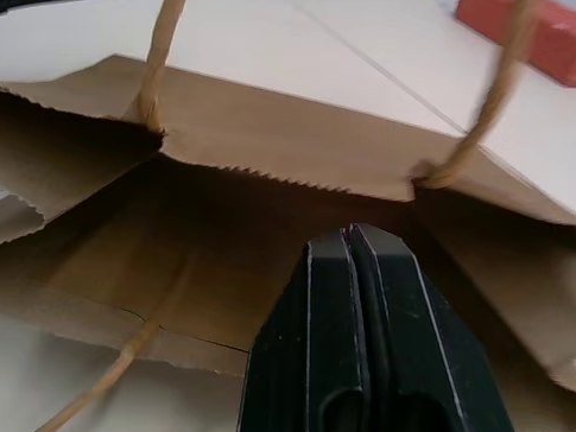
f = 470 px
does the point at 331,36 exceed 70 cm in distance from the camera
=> No
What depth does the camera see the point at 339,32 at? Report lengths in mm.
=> Close to 504 mm.
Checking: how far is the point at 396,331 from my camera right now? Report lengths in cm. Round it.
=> Maybe 6 cm.
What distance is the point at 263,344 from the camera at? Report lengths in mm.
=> I'd say 64 mm.
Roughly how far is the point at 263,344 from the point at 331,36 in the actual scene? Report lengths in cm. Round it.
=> Looks like 48 cm.
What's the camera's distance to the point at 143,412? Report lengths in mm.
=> That's 134 mm.
